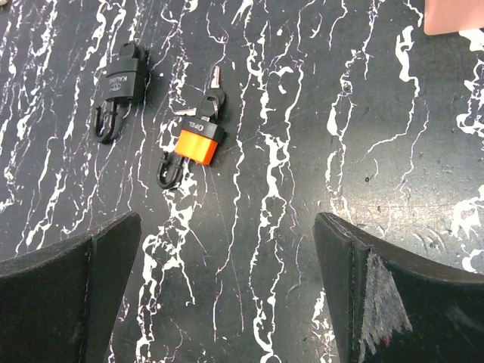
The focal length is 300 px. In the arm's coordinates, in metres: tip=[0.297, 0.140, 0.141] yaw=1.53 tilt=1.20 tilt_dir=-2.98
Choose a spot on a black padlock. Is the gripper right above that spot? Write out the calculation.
Black padlock: at (126, 75)
Where the gripper would land: (295, 238)
Offset right in the image ≈ -0.189 m
Offset up in the image ≈ 0.199 m
Image right, in the arm's axes = (cos(yaw), sin(yaw)) = (cos(1.53), sin(1.53)) = (0.041, 0.999)
Image up, in the arm's axes = (-sin(yaw), cos(yaw)) = (-0.999, 0.041)
Move = offset right × image right + offset up × image up = -0.189 × (0.041, 0.999) + 0.199 × (-0.999, 0.041) = (-0.207, -0.181) m
New position = tip + move = (0.297, 0.140) + (-0.207, -0.181) = (0.090, -0.041) m
Distance to move = √((-0.207)² + (-0.181)²) = 0.275 m
Lined up (within 0.02 m)? 0.275 ≥ 0.02, so no
